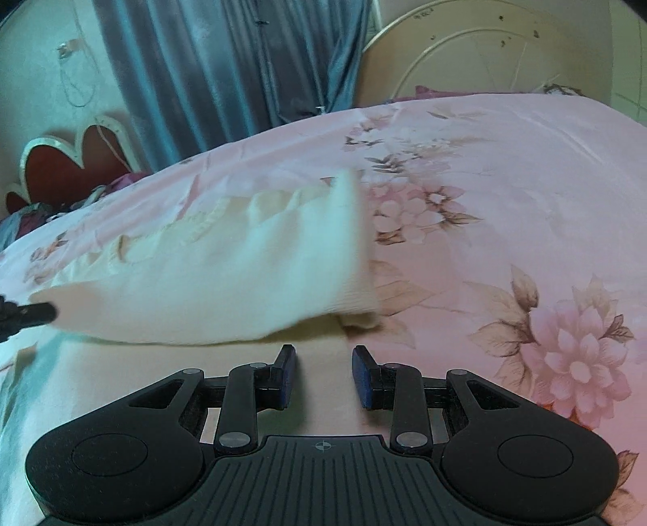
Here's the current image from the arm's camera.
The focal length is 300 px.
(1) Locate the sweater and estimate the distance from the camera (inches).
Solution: (243, 279), 8.5 inches
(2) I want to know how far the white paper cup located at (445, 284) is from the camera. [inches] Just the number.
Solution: Not in frame.
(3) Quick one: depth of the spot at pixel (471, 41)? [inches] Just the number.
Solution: 41.8
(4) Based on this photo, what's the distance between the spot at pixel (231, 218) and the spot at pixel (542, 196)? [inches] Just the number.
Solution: 11.9
